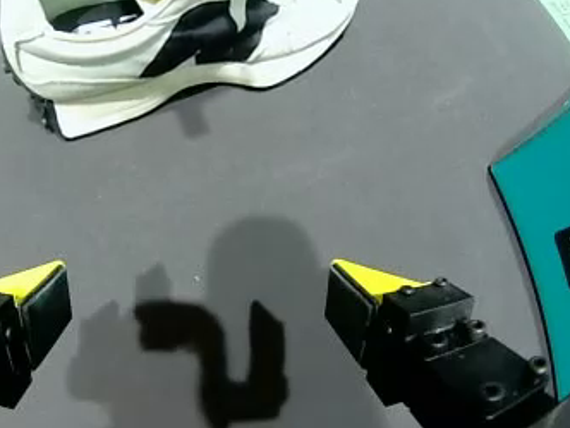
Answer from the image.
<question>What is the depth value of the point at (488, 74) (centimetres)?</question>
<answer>33.1 cm</answer>
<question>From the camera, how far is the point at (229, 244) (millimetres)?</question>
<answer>236 mm</answer>
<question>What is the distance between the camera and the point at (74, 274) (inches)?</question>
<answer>8.2 in</answer>
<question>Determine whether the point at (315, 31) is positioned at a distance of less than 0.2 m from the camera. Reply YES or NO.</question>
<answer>NO</answer>
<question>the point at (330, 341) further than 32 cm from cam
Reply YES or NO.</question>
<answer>NO</answer>
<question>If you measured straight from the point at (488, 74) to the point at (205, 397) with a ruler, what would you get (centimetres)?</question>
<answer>39.0 cm</answer>
